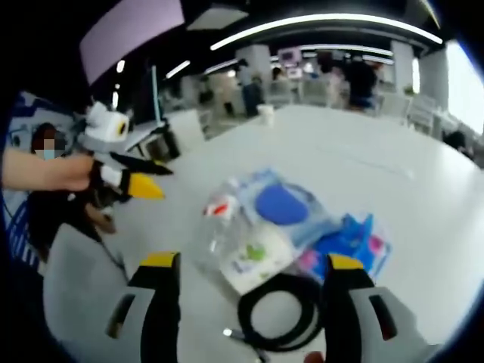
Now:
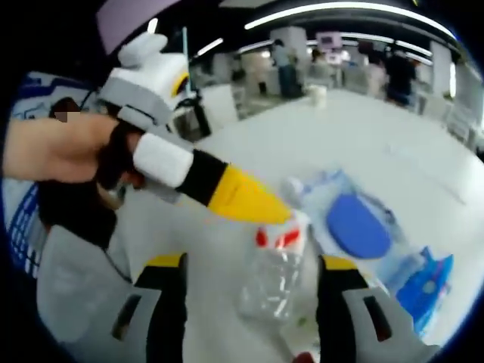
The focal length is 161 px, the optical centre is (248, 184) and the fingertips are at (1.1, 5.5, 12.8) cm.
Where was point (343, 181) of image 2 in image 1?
[271, 177]
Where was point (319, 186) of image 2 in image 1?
[252, 183]
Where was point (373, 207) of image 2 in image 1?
[294, 191]
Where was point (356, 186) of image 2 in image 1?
[281, 179]
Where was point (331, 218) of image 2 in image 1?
[258, 201]
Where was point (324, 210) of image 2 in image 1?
[254, 197]
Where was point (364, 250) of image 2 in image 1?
[282, 218]
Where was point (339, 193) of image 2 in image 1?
[268, 185]
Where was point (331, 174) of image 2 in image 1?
[262, 173]
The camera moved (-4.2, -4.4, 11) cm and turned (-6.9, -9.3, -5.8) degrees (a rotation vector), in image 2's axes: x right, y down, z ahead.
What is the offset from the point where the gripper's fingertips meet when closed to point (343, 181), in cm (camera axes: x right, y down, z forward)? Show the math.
Match in image 1: (271, 177)
Lens distortion: too large to triangulate
Depth ≈ 22.6 cm
Right of the camera ≈ 15.2 cm
Down from the camera ≈ -0.5 cm
Offset = (right, down, depth) - fingertips = (15.2, -0.5, 22.6) - (1.1, 5.5, 12.8) = (14.1, -6.0, 9.8) cm
Between the fingers? no
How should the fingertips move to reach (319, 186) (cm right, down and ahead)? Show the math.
Match in image 1: (252, 183)
Lens distortion: too large to triangulate
Depth ≈ 23.5 cm
Right of the camera ≈ 11.1 cm
Down from the camera ≈ 0.2 cm
Offset = (right, down, depth) - fingertips = (11.1, 0.2, 23.5) - (1.1, 5.5, 12.8) = (10.0, -5.3, 10.7) cm
Between the fingers? no
